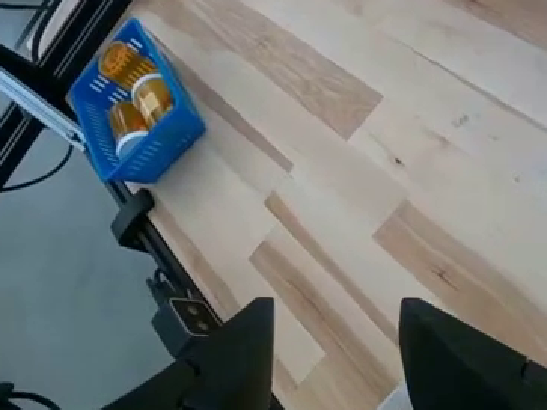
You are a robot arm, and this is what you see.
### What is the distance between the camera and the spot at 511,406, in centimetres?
5.9

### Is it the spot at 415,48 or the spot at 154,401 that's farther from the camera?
spot at 415,48

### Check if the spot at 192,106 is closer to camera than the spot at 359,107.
No.

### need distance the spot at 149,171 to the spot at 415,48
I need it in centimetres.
28.2

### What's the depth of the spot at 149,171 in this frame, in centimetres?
51.1

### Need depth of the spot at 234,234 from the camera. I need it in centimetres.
44.7

